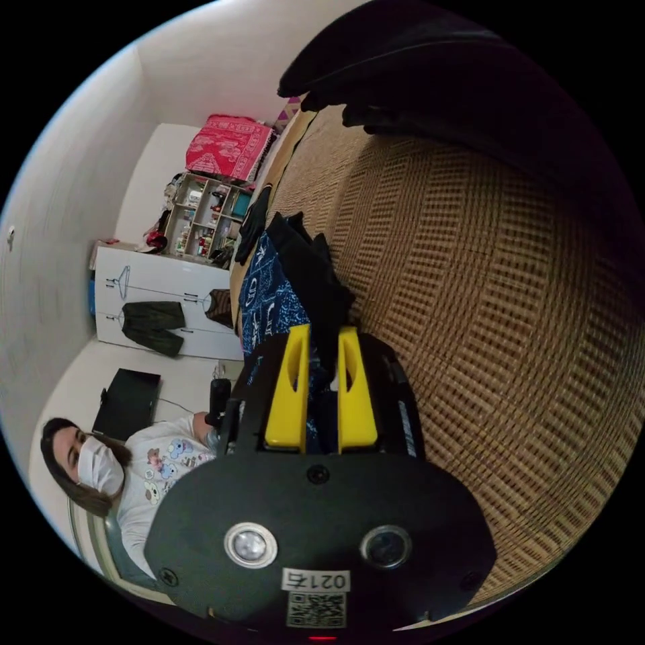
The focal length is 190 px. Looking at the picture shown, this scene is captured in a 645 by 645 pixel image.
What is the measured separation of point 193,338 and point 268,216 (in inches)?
100.12

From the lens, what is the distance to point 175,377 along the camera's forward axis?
2.01m

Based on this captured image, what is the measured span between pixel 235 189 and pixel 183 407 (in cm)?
298.8

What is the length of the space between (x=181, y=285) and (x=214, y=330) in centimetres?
81.3

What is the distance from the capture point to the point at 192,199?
1994 millimetres

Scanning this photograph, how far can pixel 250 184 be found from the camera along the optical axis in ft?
6.63

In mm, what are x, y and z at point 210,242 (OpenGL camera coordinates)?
(-1673, 1230, -2329)

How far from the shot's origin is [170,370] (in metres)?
2.06

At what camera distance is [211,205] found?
7.154ft

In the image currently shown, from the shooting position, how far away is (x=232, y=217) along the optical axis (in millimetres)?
2315

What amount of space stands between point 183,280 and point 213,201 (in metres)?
1.28

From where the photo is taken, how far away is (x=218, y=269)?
216.5 cm

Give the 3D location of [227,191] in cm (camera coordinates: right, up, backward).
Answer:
(-141.1, 195.6, -212.4)

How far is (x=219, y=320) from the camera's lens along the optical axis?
243.4cm

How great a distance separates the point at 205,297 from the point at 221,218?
3.957 feet

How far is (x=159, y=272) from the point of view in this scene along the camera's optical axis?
1.78 meters

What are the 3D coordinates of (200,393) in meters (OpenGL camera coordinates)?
(-1.578, -0.843, -2.024)
